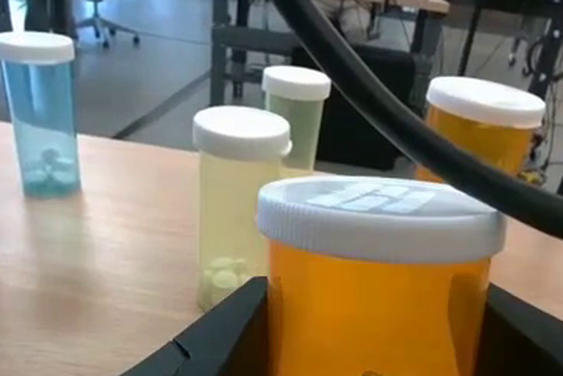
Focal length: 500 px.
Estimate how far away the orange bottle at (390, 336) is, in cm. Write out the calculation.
Real size ≈ 3.6 cm
Opposite edges: (269, 336), (479, 336)
Size in the image = 479 - 269 = 210 px
Depth = focal length * real size / size in the image = 500 * 3.6 / 210 = 8.6 cm
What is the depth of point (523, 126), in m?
0.182
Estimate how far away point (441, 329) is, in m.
0.079
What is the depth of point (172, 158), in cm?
25.9
